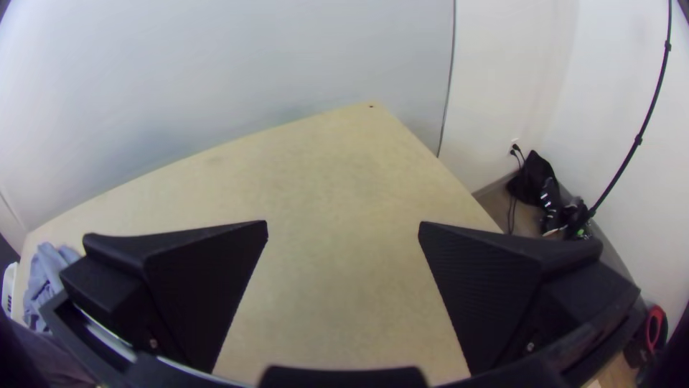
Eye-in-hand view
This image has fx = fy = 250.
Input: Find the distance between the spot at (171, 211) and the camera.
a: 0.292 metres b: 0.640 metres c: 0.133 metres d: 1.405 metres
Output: a
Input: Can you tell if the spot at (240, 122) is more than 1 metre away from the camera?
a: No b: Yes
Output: a
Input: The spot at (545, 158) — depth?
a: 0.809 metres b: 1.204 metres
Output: b
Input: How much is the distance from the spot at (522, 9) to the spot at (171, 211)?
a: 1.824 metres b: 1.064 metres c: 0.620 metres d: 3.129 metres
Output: b
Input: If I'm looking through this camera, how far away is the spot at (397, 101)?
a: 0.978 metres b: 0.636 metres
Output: b
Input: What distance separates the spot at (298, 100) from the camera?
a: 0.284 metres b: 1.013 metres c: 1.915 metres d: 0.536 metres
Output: d
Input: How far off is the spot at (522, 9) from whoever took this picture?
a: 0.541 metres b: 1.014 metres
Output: a
